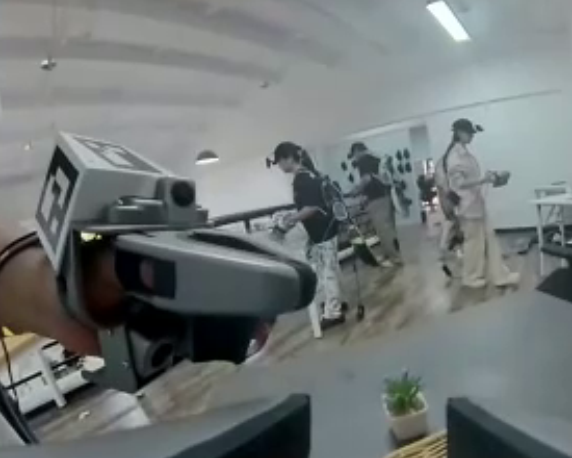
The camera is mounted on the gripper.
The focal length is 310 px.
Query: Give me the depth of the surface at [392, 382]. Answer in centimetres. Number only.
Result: 36.7
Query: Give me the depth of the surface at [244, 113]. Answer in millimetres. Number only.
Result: 5652
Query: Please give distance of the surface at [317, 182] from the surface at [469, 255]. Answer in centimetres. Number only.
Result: 159.7
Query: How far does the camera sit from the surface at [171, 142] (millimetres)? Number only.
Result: 6080
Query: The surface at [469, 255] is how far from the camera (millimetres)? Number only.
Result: 2600
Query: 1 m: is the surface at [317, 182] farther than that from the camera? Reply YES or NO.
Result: YES
